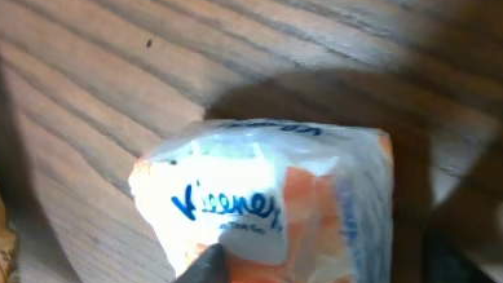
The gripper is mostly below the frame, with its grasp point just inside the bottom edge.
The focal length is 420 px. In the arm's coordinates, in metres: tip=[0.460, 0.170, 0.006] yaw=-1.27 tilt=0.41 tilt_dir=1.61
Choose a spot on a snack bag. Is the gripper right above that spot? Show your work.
Snack bag: at (273, 186)
Going straight down, the gripper lands at: (310, 272)
Offset right in the picture ~ -0.003 m
Offset up in the picture ~ 0.026 m
Picture right, in the arm's axes = (cos(yaw), sin(yaw)) = (cos(-1.27), sin(-1.27)) = (0.296, -0.955)
Picture up, in the arm's axes = (-sin(yaw), cos(yaw)) = (0.955, 0.296)
Move = offset right * picture right + offset up * picture up = -0.003 * (0.296, -0.955) + 0.026 * (0.955, 0.296) = (0.024, 0.011) m
Goal = tip + move = (0.460, 0.170) + (0.024, 0.011) = (0.484, 0.181) m
Distance to move = sqrt(0.024**2 + 0.011**2) = 0.026 m
Lined up (within 0.02 m)? 0.026 >= 0.02, so no
